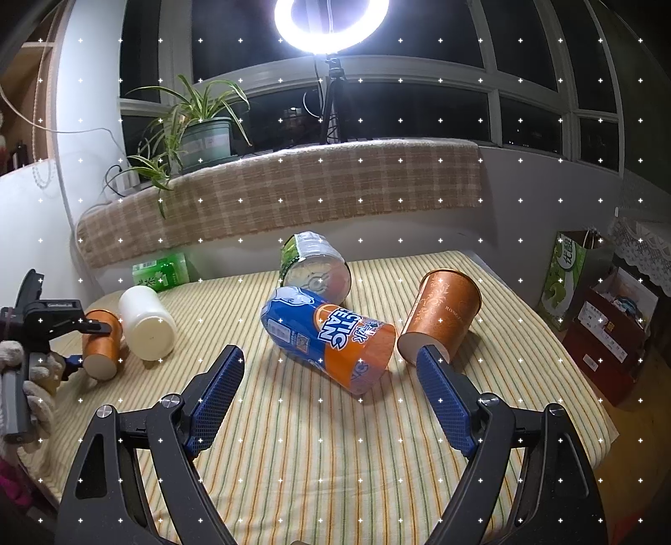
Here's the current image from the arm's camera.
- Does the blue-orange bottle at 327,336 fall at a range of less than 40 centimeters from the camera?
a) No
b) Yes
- b
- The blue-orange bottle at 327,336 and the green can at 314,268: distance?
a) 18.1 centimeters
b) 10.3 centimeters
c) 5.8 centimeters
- b
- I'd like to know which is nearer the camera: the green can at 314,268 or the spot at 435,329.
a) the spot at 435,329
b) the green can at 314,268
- a
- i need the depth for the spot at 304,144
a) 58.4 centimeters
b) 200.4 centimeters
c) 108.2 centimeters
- c
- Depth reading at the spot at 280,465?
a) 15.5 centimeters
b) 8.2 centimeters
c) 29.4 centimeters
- a
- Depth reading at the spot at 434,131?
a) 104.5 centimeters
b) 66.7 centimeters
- a
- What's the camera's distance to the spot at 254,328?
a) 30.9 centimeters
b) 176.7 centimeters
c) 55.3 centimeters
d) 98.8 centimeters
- a
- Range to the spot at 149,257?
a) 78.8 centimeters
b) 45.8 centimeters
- b
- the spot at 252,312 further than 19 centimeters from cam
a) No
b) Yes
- b
